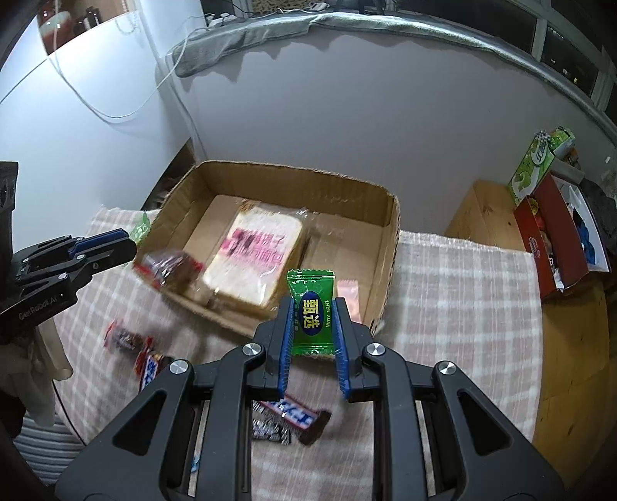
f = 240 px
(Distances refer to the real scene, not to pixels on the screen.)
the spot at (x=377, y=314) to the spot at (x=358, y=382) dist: 0.107 m.
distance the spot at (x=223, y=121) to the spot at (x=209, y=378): 0.740 m.
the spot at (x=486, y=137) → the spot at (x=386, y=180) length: 0.361 m.
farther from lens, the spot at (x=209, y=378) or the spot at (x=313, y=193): The spot at (x=313, y=193).
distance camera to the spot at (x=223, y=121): 0.629 m.
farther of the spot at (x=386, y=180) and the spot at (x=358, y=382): The spot at (x=386, y=180).
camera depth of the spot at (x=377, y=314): 0.168 m.
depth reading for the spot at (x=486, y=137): 0.482 m.
